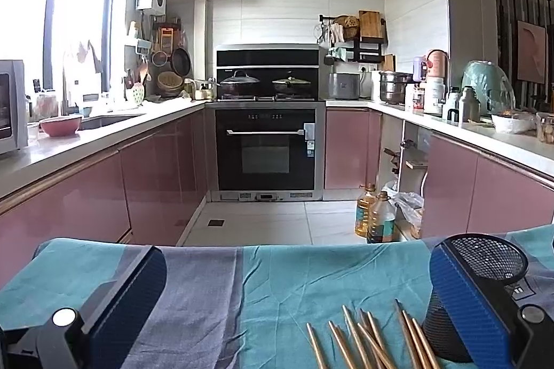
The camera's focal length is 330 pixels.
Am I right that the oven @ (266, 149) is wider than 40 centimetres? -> Yep.
